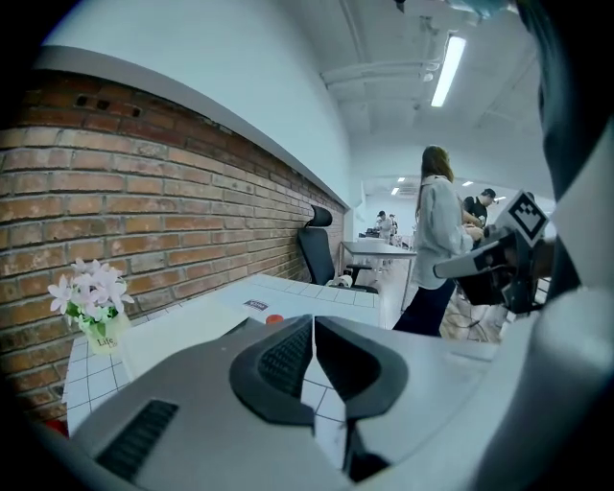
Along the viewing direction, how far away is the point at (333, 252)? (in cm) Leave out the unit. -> 222.6
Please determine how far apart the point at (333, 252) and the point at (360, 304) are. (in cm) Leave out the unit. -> 177.9
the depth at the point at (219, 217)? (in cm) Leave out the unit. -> 54.6
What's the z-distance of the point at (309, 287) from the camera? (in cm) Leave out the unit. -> 61.4
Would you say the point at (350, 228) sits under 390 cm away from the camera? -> yes
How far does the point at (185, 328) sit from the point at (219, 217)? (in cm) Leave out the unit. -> 46.1
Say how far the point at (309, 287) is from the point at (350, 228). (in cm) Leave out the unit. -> 243.9
